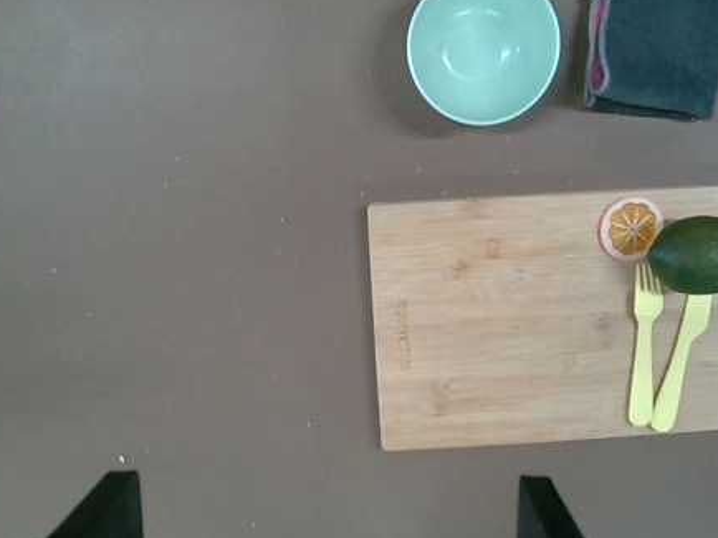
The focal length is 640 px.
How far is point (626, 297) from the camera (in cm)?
58.3
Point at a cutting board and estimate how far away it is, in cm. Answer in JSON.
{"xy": [503, 321], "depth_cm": 58.8}
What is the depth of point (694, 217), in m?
0.534
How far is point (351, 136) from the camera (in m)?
0.565
